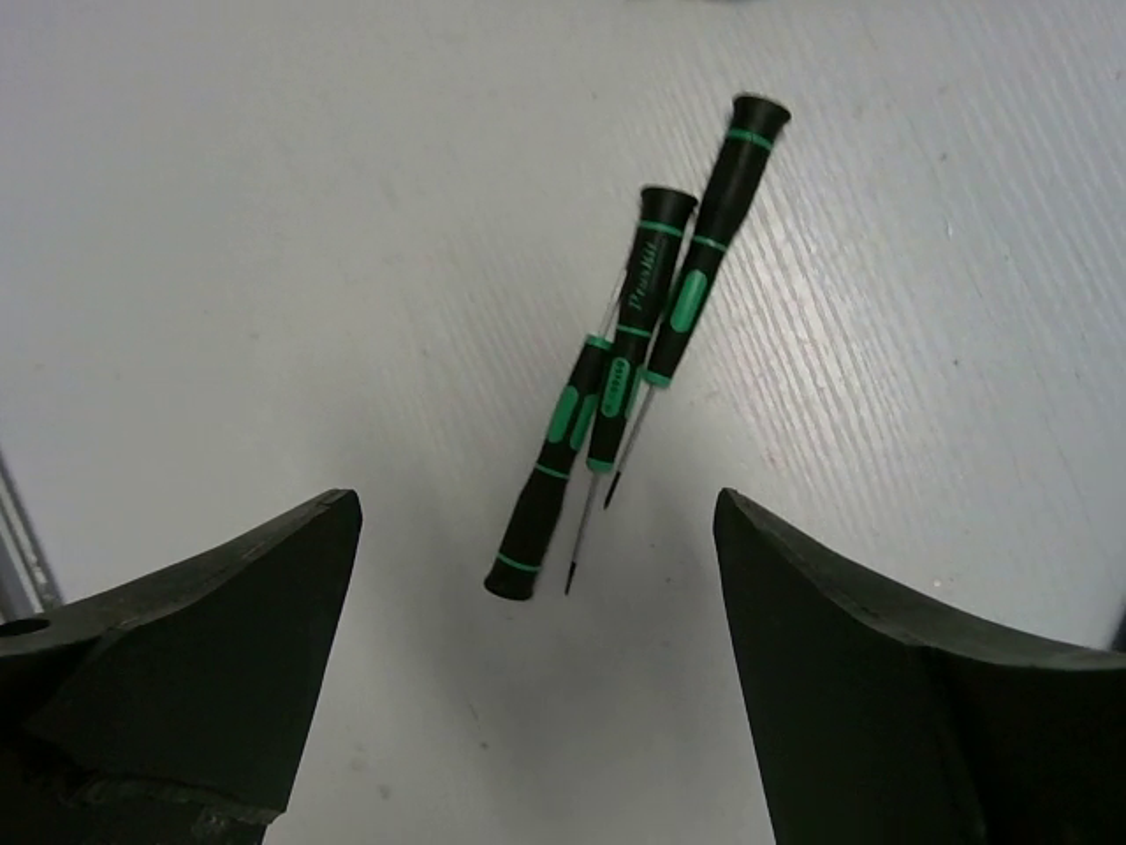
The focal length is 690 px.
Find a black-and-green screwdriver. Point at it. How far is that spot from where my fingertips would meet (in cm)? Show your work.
Where the fingertips would meet: pixel (534, 509), depth: about 14.9 cm
Black-and-green screwdriver: pixel (665, 210), depth: about 22.7 cm
Forward = object depth - fingertip depth = 22.7 - 14.9 = 7.8 cm
Right of the fingertips: about 4.0 cm
Down from the fingertips: about -9.0 cm
Straight-line distance = sqrt(forward^2 + right^2 + down^2) = sqrt(7.8^2 + 4.0^2 + (-9.0)^2) = 12.6 cm
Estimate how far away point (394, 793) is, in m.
0.276
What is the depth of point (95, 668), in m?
0.068
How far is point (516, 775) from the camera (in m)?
0.266
